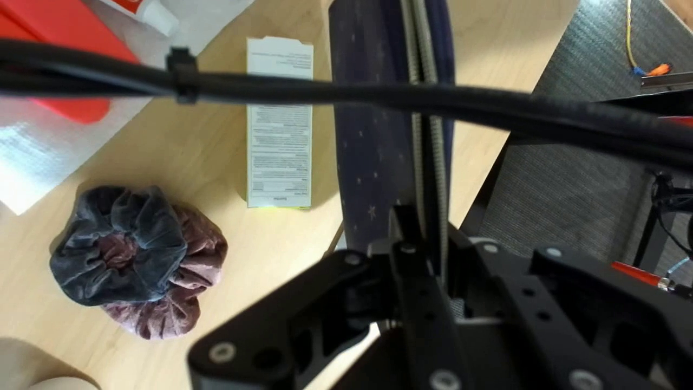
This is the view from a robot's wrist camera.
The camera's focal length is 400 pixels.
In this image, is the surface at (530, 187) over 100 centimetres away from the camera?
yes
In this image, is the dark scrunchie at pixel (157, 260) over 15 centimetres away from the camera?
yes
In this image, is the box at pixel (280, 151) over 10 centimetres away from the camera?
yes
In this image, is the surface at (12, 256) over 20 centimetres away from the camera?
yes
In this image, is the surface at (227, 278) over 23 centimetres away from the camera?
yes
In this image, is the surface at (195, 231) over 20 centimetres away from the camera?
yes
